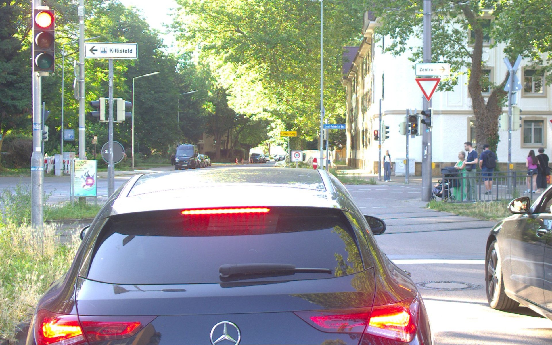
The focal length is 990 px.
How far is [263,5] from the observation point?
61398mm

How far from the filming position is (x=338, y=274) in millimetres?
3903

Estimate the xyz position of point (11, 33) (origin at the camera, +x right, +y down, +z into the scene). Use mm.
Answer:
(-16433, -8421, 61624)

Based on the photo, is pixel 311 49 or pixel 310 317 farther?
pixel 311 49

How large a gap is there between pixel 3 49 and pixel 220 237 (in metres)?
59.1

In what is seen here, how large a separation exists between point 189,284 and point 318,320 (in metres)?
0.53

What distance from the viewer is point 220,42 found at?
221 feet

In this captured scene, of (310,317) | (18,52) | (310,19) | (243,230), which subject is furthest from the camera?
(310,19)

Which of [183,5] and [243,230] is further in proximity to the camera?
[183,5]

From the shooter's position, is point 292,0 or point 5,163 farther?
point 5,163

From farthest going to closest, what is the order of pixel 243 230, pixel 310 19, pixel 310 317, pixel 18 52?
pixel 310 19 → pixel 18 52 → pixel 243 230 → pixel 310 317

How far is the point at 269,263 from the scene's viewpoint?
3854 millimetres

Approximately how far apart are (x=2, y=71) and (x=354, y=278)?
5616cm

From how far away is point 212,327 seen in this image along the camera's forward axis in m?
3.63

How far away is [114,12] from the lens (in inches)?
2599

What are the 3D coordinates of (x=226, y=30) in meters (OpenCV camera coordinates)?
(-3.22, -9.36, 66.93)

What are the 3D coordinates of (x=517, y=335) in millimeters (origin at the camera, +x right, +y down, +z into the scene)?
(1996, 1353, 8083)

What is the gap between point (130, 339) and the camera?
11.8ft

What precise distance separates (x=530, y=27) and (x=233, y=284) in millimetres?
34096

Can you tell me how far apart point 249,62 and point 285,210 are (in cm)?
6592

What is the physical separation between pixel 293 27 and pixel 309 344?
6085 centimetres

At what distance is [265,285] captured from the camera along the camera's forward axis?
3799mm

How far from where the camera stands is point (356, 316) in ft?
12.3
